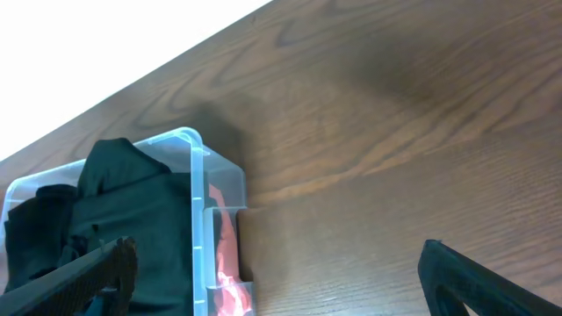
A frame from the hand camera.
In this image, the container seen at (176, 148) sits on the gripper's left.
The forward distance from the fingertips along the tool axis to the container is 27.6cm.
